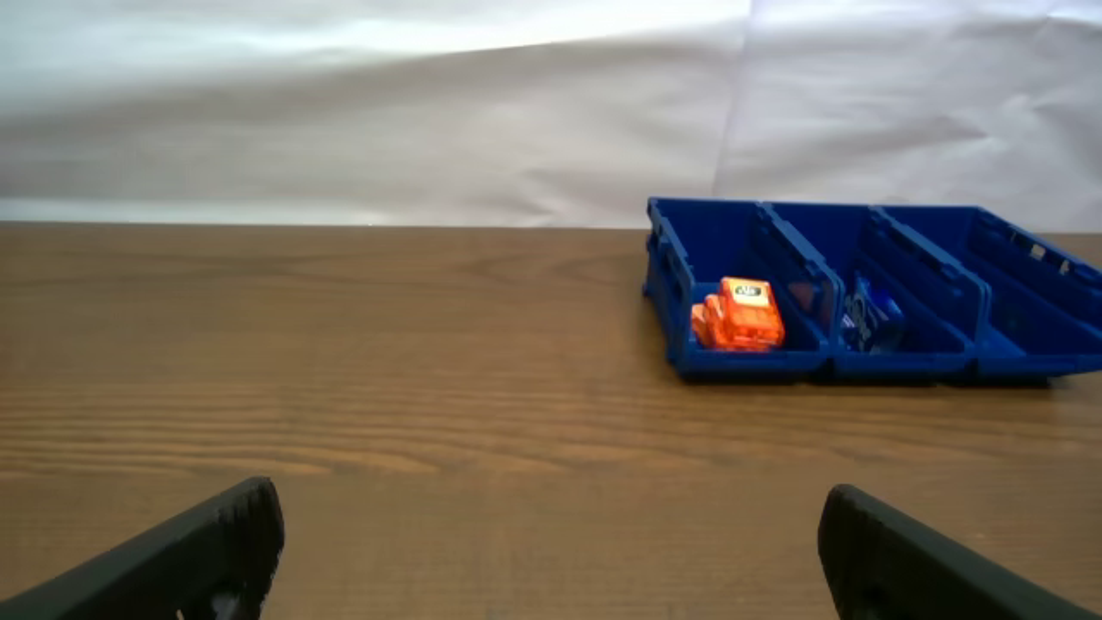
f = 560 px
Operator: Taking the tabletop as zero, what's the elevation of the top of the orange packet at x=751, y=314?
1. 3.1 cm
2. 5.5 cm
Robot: 2.
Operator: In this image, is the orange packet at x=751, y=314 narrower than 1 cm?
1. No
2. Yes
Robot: 1.
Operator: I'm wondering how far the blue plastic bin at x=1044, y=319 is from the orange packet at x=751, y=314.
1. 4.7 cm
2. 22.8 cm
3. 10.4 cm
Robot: 2.
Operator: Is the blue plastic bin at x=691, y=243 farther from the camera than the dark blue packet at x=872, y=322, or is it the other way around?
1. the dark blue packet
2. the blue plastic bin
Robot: 2.
